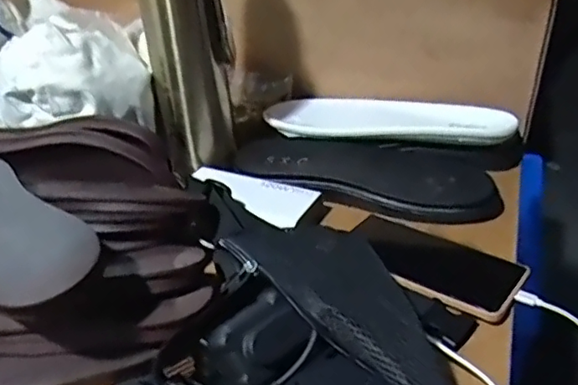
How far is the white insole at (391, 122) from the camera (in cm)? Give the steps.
Edge pixels: (262, 116), (519, 127)
True size ≈ 29.7 cm
Size in the image = √((519 - 262)² + (127 - 116)²) = 257 px
Focal length ≈ 590 px
Depth = focal length × true size / size in the image = 590 × 29.7 / 257 = 68.2 cm
